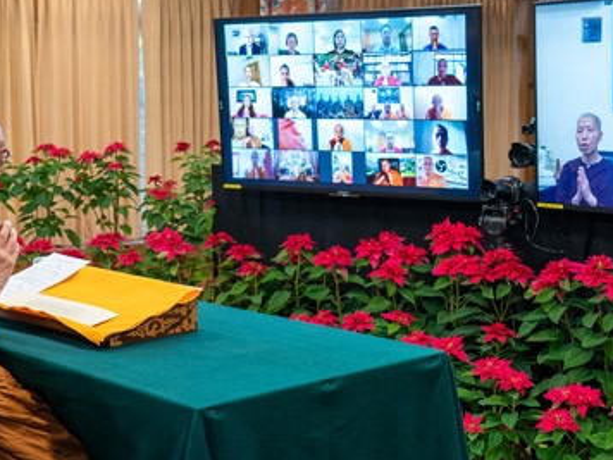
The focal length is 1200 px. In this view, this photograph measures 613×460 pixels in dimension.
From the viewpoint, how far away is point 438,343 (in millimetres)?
3468

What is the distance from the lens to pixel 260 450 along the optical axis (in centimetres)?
207

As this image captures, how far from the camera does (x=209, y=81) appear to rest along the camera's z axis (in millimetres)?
7821

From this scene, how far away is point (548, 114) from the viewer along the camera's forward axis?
3695mm

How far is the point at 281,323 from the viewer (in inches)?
106

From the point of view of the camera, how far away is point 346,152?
4.34 m

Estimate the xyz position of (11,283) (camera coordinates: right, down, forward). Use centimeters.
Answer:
(-71, 13, 285)

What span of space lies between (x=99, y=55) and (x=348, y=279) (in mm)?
3577

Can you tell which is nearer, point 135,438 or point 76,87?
point 135,438

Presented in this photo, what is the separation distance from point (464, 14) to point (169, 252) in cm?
129

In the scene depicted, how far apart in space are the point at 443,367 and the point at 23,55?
4.85 metres

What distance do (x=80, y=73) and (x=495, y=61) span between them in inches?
166

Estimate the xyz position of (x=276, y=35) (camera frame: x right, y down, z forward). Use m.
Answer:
(-0.11, -0.72, 4.41)

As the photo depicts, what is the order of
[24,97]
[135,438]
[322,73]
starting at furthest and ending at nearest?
[24,97]
[322,73]
[135,438]

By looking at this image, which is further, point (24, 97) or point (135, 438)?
point (24, 97)

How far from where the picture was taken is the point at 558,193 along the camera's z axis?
12.2 feet

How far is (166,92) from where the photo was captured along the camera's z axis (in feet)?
24.8

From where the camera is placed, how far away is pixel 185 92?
768 centimetres

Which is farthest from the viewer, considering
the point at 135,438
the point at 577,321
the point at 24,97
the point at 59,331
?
the point at 24,97

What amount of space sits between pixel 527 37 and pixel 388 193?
6.35m

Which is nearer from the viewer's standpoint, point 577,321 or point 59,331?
point 59,331

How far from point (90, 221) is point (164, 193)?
220 cm

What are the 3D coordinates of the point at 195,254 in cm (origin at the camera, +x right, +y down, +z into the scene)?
(-43, 9, 465)
